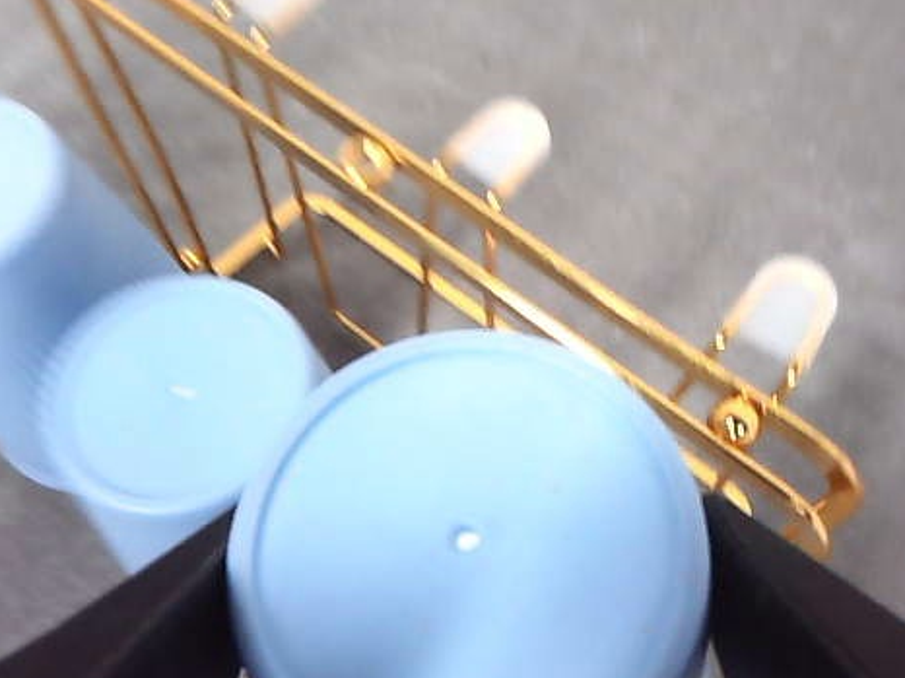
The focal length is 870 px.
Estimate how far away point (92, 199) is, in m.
0.230
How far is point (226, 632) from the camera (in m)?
0.107
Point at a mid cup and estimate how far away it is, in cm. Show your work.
Pixel: (171, 403)
Edge pixels: (63, 479), (290, 313)
Span in pixels = sqrt((290 - 63)^2 + (479 - 313)^2) = 281 px
Actual span ≈ 5.7 cm
Depth = focal length * actual span / span in pixels = 870 * 5.7 / 281 = 17.6 cm
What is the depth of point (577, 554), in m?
0.101
